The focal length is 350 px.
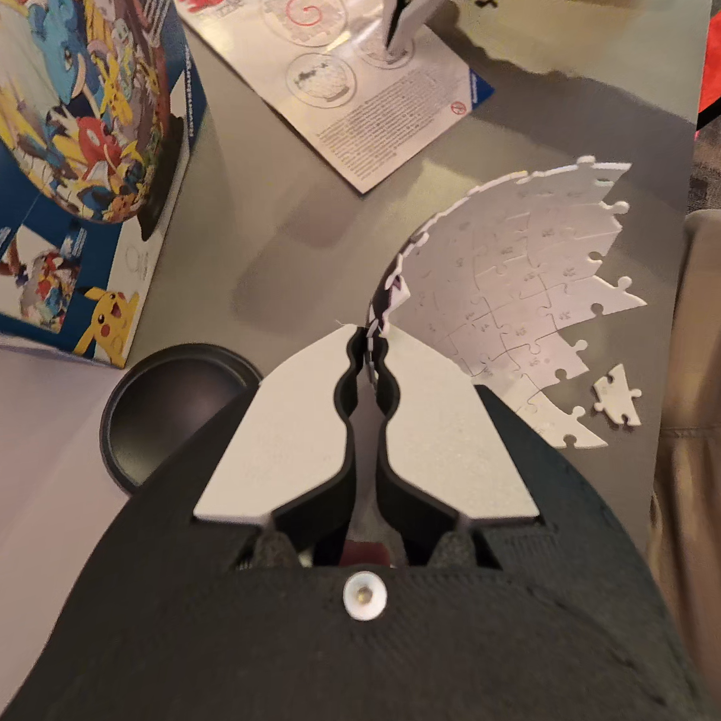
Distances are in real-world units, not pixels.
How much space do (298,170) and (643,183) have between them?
268 millimetres

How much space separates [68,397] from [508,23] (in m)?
0.427

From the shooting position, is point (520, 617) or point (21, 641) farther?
point (21, 641)

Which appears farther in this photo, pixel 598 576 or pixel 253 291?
pixel 253 291

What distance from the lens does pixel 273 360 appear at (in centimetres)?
21.1

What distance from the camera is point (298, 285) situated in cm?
22.2

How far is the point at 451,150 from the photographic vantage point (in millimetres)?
254

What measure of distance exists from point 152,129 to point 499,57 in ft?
0.893

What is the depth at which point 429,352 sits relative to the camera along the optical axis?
0.351 feet

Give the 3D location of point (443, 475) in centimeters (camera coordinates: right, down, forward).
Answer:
(1.7, 2.3, 7.0)

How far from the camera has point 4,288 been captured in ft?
0.397

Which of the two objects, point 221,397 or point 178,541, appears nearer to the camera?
point 178,541

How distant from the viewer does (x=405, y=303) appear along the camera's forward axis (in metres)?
0.148

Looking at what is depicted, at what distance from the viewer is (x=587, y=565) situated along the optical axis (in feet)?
0.183

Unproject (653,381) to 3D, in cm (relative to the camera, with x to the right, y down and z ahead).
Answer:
(20.1, 1.3, 23.5)

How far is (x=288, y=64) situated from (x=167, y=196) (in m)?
0.141

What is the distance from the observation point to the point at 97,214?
158 millimetres

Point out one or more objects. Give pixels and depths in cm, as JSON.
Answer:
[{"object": "black round stand", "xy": [167, 411], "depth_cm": 18.7}, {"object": "colourful puzzle box", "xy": [55, 119], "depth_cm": 12.8}, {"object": "instruction sheet", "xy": [333, 74], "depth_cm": 25.5}]
